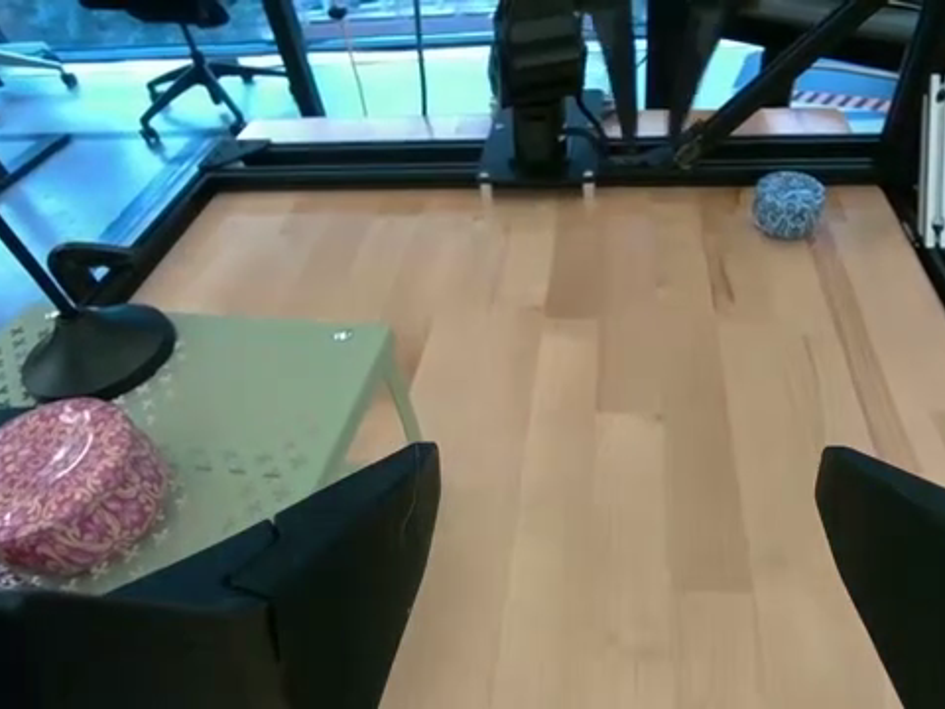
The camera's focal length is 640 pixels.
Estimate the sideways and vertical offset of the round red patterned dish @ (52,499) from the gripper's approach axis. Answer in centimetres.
18.9cm left, 6.4cm down
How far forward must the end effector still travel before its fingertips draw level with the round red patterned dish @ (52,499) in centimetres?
9.2cm
